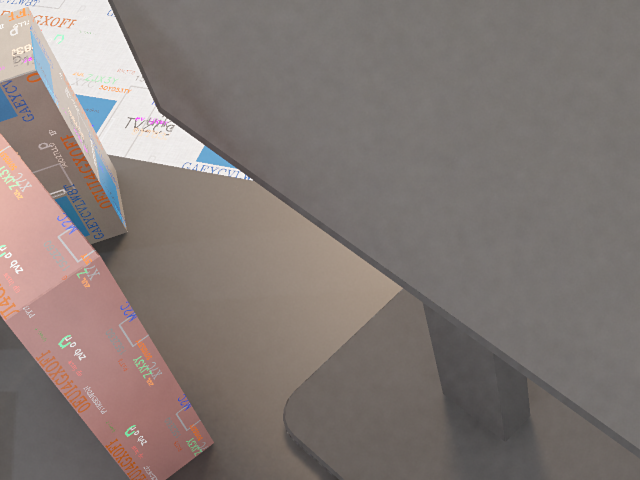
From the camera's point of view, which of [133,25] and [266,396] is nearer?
[133,25]

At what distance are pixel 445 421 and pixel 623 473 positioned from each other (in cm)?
11.8

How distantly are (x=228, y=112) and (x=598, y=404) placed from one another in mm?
273

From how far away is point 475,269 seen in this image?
0.53 meters

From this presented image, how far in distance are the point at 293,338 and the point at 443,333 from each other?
172 mm

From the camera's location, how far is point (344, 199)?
1.964ft

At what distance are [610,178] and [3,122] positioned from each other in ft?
1.68

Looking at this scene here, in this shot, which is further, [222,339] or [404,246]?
[222,339]

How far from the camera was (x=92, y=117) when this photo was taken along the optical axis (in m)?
2.12

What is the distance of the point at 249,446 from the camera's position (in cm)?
75.0

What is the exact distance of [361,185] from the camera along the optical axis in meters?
0.57

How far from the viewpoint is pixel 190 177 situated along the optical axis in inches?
36.01

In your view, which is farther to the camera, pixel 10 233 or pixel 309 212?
pixel 309 212

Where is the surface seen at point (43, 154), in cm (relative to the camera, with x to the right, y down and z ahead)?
(-20.6, -6.4, 80.5)

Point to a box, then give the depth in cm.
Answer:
[55, 130], 79.0 cm

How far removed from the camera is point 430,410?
2.387 feet

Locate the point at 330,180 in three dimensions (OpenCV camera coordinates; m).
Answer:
(0.006, -0.033, 0.595)

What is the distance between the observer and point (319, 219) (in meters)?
0.65
